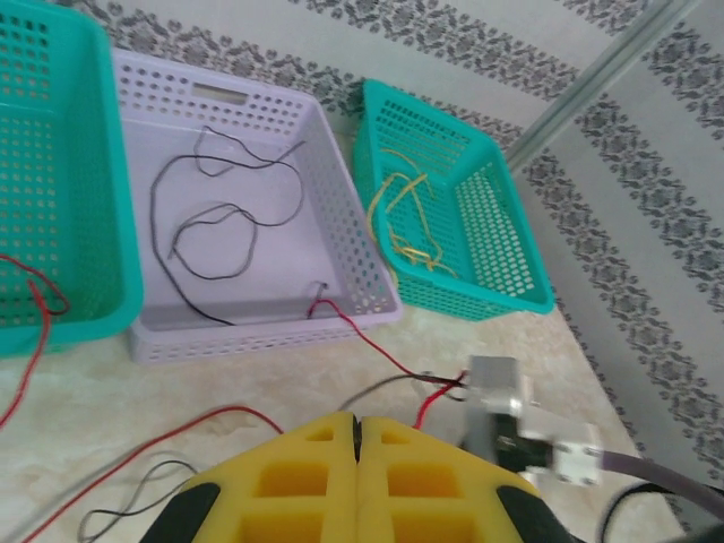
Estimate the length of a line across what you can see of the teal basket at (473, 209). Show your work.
Physical size: about 35.9 cm
Opposite edges: (400, 91), (484, 318)
Apparent size = sqrt((484 - 400)^2 + (318 - 91)^2) = 242 px
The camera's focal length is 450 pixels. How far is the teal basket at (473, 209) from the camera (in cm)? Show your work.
Depth = focal length * physical size / apparent size = 450 * 35.9 / 242 = 66.8 cm
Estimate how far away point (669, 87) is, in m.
0.690
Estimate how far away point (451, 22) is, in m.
0.612
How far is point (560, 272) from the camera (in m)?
0.842
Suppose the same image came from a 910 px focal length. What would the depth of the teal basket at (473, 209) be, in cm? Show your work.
Depth = focal length * physical size / apparent size = 910 * 35.9 / 242 = 135.0 cm
